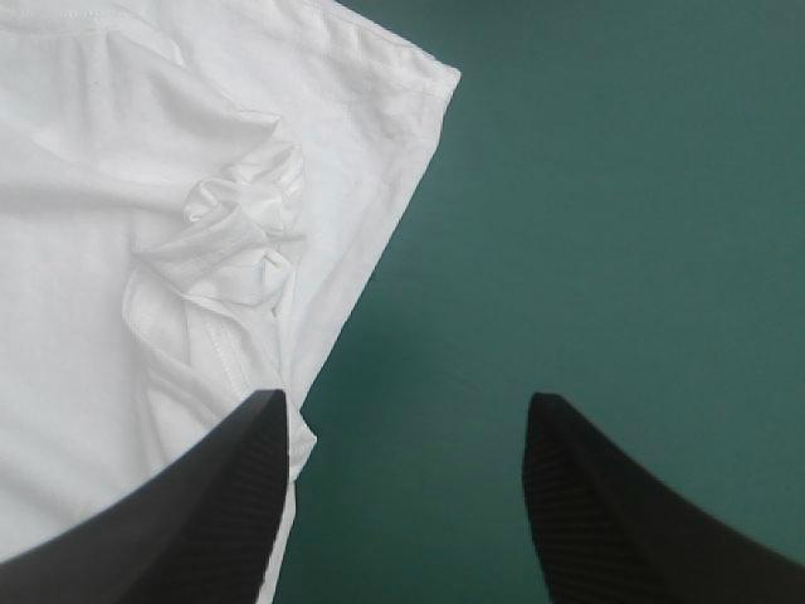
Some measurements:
Is it a move to the right to line the TCP up with the white cloth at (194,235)? Yes or no?
No
Forward distance along the tool axis, fingertips to the white cloth in centimeters? Just the number.
13.5
